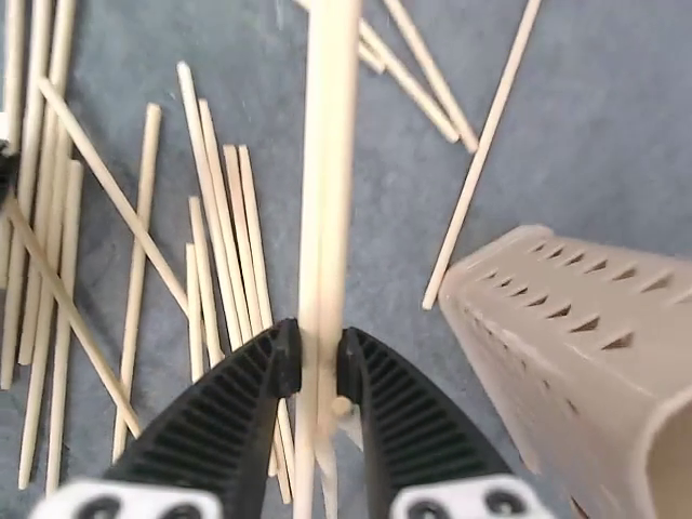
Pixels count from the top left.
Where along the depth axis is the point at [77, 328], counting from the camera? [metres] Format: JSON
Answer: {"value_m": 0.233}
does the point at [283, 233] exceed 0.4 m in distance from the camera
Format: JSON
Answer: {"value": false}
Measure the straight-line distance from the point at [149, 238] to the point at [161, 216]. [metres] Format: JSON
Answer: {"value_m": 0.013}
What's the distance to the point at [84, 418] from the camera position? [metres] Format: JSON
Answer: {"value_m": 0.252}
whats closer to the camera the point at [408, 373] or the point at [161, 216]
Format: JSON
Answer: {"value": "point at [408, 373]"}
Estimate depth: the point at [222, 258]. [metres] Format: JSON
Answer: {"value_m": 0.249}
